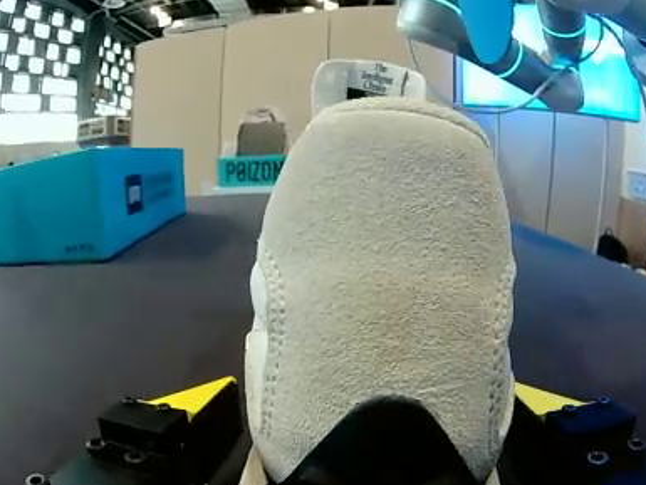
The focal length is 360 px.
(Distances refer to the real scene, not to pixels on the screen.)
Euclidean distance the spot at pixel [319, 304] to the spot at pixel [643, 136] = 3.21 metres
the spot at pixel [319, 304] range from camera = 0.06 metres
the spot at pixel [338, 230]/the spot at pixel [460, 73] closer to camera = The spot at pixel [338, 230]
farther target (the spot at pixel [247, 173], the spot at pixel [408, 230]) = The spot at pixel [247, 173]
the spot at pixel [643, 136] range from camera = 1.86 metres
